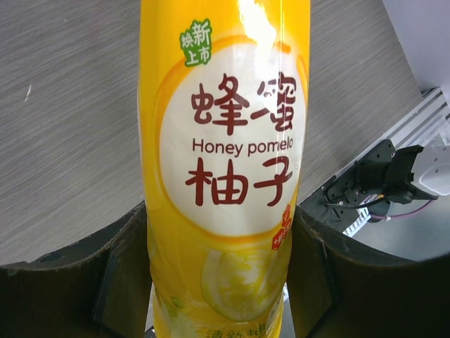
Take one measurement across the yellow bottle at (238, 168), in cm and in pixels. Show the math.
True size ≈ 5.2 cm
Edge pixels: (143, 168), (299, 168)
Apparent size = 299 − 143 = 156 px
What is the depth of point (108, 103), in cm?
39.7
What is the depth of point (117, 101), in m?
0.401
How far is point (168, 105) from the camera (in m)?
0.078
